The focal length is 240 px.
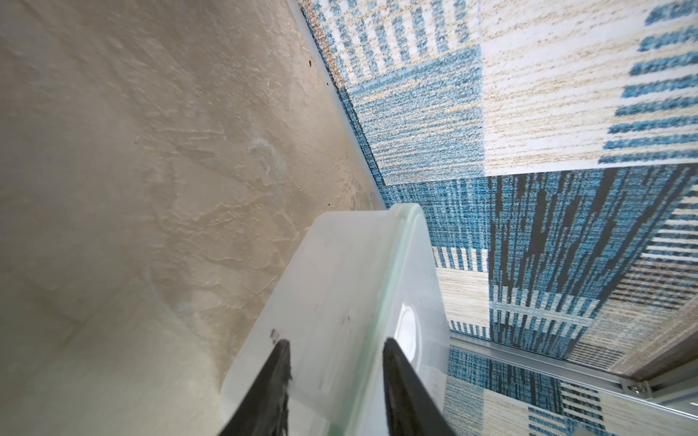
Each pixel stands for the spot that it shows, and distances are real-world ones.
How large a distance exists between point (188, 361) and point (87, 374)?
33 mm

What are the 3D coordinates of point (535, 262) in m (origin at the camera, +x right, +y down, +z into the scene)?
(0.281, 0.068, 0.346)

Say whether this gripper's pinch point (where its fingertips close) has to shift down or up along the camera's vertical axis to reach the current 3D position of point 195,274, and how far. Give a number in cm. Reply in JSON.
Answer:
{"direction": "up", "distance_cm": 2.4}

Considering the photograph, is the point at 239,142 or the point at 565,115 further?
the point at 565,115

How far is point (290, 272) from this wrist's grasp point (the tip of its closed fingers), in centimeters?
6.6

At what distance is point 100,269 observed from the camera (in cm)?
8.3

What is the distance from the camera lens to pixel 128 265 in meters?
0.089

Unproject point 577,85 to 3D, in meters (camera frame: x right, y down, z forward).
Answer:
(0.165, -0.081, 0.167)

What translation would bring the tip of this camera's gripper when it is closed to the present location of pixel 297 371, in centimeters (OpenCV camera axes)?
(-1.6, 0.9, 0.2)

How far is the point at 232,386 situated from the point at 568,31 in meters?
0.263

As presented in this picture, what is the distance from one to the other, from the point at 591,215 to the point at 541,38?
202 millimetres

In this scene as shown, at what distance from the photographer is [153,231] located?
96 mm

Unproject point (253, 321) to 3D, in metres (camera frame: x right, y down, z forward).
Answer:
(-0.047, 0.057, 0.135)

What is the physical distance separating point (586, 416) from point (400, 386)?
74.7 cm

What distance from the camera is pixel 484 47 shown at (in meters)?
0.165

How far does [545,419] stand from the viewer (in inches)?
20.74

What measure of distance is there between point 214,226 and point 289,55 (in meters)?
0.117

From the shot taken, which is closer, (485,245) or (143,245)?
(143,245)

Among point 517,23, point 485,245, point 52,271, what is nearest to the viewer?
point 52,271

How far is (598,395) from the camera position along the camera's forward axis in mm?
512

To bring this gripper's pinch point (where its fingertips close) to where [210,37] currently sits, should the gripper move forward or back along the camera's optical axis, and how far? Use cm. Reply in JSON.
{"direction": "forward", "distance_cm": 2.1}

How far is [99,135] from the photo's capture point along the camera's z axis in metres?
0.083

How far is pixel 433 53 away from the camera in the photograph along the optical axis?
17.9 centimetres

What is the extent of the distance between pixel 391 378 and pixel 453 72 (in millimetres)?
196

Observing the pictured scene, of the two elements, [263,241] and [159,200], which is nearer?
[159,200]

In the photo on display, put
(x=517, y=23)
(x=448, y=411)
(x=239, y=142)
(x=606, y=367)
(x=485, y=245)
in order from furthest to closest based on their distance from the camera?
(x=448, y=411) > (x=606, y=367) > (x=485, y=245) > (x=517, y=23) > (x=239, y=142)

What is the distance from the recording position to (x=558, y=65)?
6.33 inches
